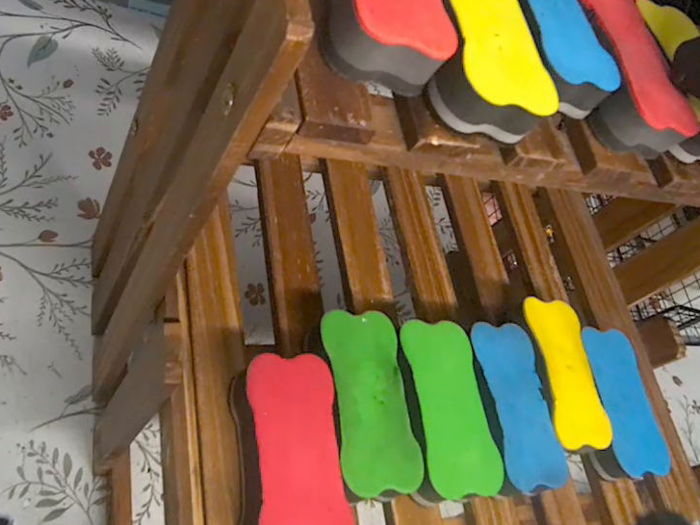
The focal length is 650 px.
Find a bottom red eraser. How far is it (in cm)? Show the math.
Location: (307, 519)
Edge pixels: (258, 465), (338, 456)
Size in the image = √((338 − 258)² + (465 − 456)²) = 81 px
Physical size ≈ 3.0 cm
Depth = focal length × physical size ÷ size in the image = 650 × 3.0 ÷ 81 = 24.1 cm
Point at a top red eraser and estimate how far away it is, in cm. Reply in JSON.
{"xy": [667, 110], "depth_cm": 23.4}
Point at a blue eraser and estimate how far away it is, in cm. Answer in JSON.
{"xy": [500, 342], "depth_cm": 30.2}
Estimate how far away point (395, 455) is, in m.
0.25
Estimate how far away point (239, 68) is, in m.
0.18
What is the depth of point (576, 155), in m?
0.24
